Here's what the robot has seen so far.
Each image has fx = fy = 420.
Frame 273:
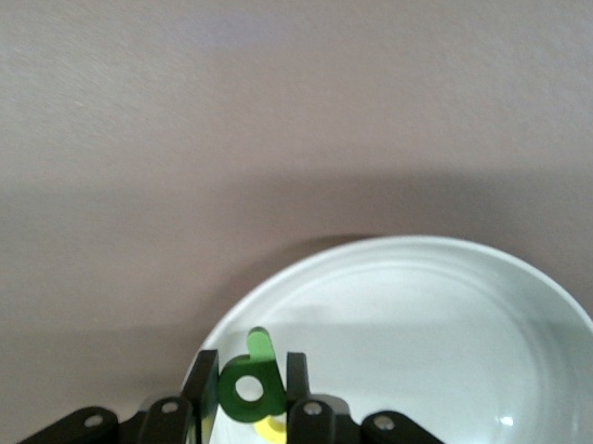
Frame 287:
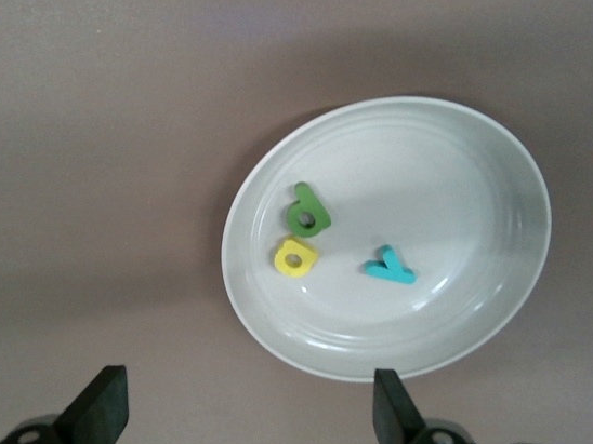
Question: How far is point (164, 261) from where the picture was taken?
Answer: About 27.7cm.

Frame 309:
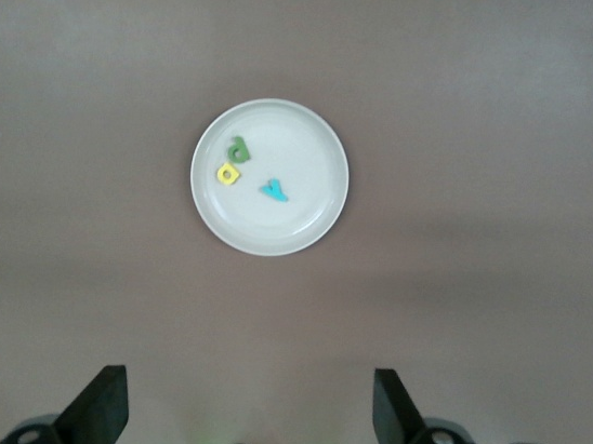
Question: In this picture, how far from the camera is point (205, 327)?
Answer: 60.0cm or so.

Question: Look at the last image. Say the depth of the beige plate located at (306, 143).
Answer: Approximately 53.3cm.

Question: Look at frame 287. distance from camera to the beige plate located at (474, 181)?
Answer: About 25.5cm from the camera.

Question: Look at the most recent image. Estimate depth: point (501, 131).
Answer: It's about 54.3cm away.

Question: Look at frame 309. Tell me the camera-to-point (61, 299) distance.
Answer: 58.3cm or so.

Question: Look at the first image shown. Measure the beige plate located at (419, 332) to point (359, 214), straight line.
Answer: About 6.3cm apart.

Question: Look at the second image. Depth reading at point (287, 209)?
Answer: About 25.9cm from the camera.

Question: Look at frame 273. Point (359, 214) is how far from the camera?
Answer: 19.0cm.

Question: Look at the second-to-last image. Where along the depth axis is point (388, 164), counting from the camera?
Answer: Estimated at 25.0cm.

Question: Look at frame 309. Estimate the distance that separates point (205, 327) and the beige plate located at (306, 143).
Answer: approx 29.8cm

